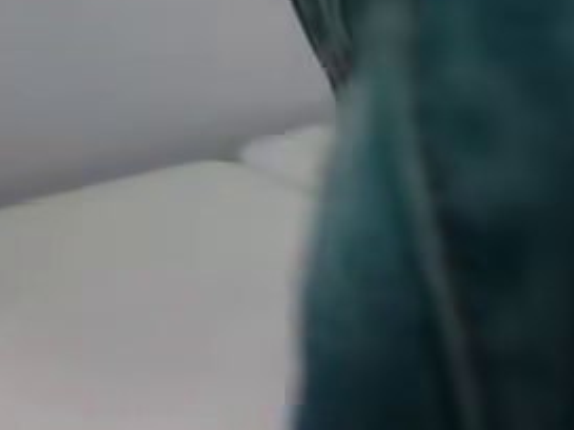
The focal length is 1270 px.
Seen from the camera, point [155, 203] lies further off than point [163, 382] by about 18.4 cm.
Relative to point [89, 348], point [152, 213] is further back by 13.8 cm.
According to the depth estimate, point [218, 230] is 62.9 cm from the camera.
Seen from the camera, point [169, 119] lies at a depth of 71.7 cm.
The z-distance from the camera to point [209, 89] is 72.2 cm.
